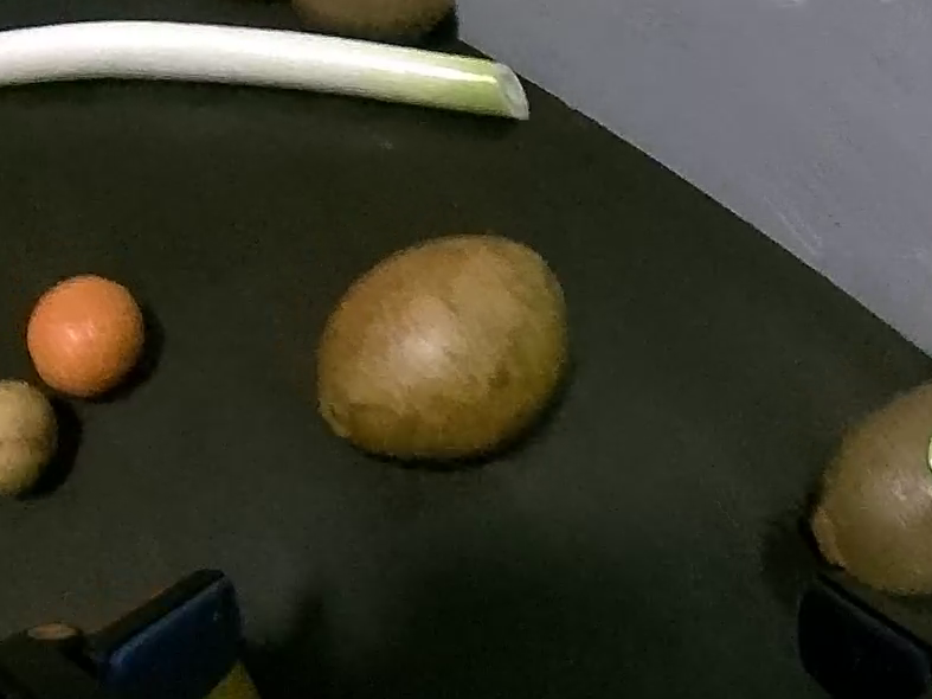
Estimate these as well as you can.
- Does the brown kiwi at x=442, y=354 measure over 0.03 m across? Write 1 for yes and 0 for no.
= 1
- Left or right: which way does the long white leek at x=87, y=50 travel to reach the brown kiwi in this shot?
= right
- Should the brown kiwi go down or up in the frame in order to reach the long white leek?
= up
